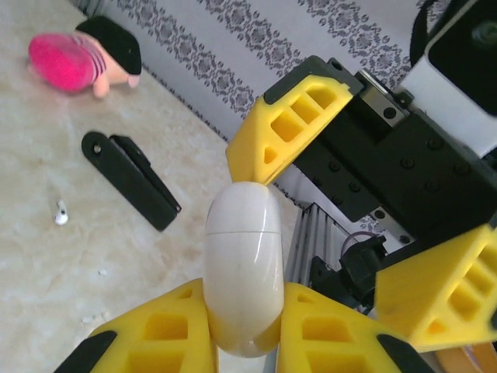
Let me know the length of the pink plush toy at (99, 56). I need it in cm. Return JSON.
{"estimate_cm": 16.7}
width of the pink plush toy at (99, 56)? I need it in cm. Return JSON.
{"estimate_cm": 11.6}
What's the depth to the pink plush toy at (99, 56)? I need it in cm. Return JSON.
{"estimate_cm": 46.7}
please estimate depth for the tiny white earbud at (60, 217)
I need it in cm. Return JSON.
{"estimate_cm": 31.2}
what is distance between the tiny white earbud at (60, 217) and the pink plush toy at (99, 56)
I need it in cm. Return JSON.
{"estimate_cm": 28.2}
